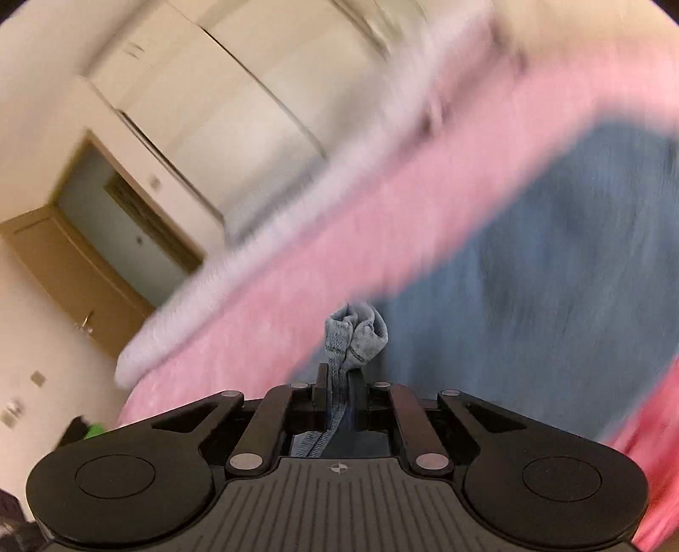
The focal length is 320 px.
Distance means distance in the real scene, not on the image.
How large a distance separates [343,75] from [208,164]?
1.107m

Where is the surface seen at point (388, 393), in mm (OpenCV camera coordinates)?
(15, 31, 96)

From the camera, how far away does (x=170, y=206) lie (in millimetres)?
2028

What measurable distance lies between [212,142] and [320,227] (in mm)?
1592

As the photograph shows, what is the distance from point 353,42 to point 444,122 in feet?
4.867

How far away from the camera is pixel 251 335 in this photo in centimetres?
62.7

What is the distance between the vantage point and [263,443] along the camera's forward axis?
0.064 m

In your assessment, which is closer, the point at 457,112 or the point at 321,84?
the point at 457,112

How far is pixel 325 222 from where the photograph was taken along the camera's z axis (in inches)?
32.59

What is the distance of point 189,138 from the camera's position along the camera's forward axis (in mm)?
1830

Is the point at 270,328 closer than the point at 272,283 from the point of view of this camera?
Yes

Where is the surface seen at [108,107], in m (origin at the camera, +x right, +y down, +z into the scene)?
(-1.725, -1.406, 1.565)

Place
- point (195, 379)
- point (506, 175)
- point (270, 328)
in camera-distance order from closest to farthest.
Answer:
point (506, 175) < point (270, 328) < point (195, 379)

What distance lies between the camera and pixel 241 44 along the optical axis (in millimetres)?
1541

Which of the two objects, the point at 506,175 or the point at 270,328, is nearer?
the point at 506,175

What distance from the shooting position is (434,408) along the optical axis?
8.5 cm

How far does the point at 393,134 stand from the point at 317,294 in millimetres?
488

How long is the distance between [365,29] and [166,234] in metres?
2.252

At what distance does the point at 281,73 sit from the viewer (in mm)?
1681

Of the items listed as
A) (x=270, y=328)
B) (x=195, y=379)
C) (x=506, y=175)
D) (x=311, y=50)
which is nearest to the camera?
(x=506, y=175)

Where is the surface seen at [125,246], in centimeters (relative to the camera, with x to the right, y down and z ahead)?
(-202.1, -46.9, 246.5)

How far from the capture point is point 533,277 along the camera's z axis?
20.5 cm

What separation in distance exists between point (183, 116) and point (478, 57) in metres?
1.931
